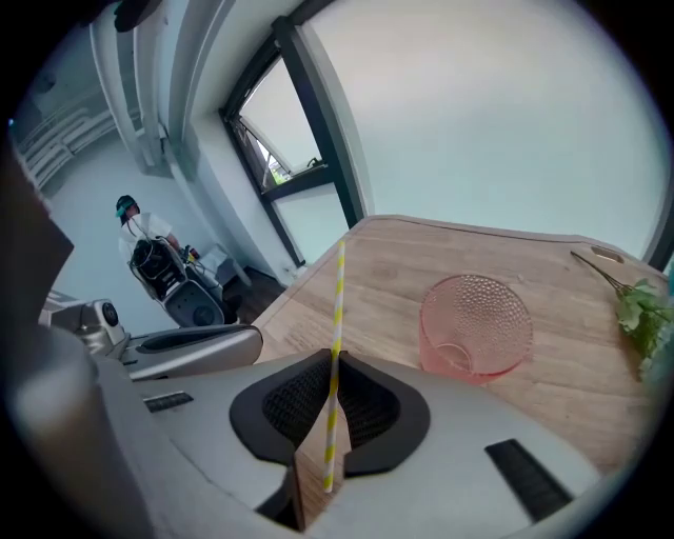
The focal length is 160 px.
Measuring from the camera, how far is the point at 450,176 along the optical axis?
513mm

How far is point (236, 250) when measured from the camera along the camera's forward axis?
1814mm

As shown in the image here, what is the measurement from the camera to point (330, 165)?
70.1 centimetres

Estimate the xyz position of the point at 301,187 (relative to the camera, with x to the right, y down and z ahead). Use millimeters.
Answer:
(-231, -528, 954)

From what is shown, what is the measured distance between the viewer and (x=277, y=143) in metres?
1.098

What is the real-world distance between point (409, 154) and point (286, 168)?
1.188m

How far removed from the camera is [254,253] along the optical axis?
1540 mm

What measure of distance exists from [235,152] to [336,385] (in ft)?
5.370

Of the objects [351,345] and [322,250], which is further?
[322,250]

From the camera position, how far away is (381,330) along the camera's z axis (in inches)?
7.70

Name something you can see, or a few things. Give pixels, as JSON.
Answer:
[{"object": "straw", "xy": [338, 301]}, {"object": "cup", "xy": [476, 326]}]

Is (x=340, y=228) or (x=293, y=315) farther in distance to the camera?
(x=340, y=228)

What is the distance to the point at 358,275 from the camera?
0.964ft

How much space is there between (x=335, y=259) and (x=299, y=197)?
0.920m

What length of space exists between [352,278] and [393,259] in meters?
0.087

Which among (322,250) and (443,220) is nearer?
(443,220)

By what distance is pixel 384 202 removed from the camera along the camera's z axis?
78.3 cm

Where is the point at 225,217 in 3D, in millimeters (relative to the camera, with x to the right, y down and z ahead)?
(-1175, -546, 1436)
